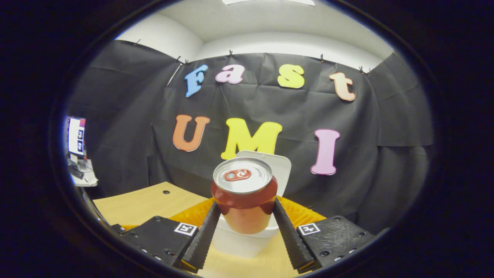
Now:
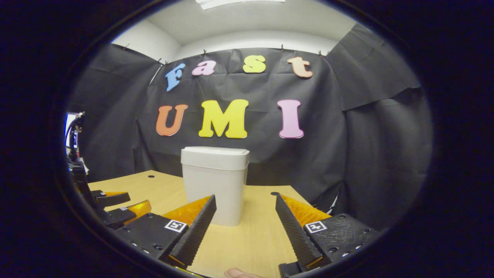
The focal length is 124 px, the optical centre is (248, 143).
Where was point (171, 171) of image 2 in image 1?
[188, 188]
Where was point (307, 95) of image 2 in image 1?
[347, 124]
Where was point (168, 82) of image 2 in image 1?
[187, 85]
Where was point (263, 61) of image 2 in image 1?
[301, 74]
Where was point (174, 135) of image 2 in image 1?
[193, 151]
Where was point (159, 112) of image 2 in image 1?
[177, 122]
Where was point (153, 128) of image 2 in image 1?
[170, 139]
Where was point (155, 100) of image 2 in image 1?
[173, 106]
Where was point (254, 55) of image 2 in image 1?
[291, 64]
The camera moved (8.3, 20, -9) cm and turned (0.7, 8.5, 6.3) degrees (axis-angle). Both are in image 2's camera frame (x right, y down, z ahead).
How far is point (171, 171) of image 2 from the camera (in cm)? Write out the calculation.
Same point in image 1: (188, 188)
Lens distortion: too large to triangulate
Depth by eye ≈ 82.2 cm
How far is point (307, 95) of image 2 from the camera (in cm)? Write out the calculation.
Same point in image 1: (347, 124)
Lens distortion: too large to triangulate
Depth by eye ≈ 74.3 cm
